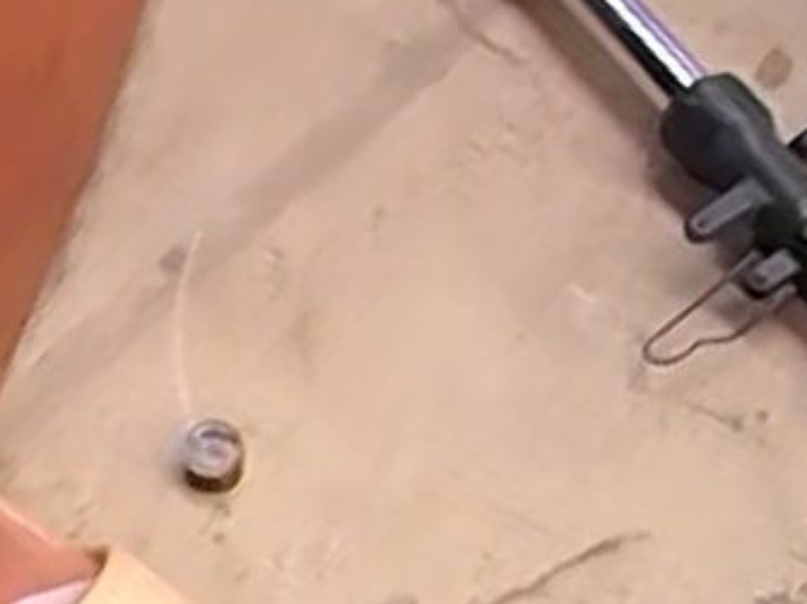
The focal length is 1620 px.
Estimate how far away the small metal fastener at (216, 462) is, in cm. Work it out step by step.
Edge pixels: (212, 418), (212, 496)
Actual size ≈ 3.0 cm
Apparent size = 496 - 418 = 78 px
Depth = focal length * actual size / apparent size = 1620 * 3.0 / 78 = 62.3 cm
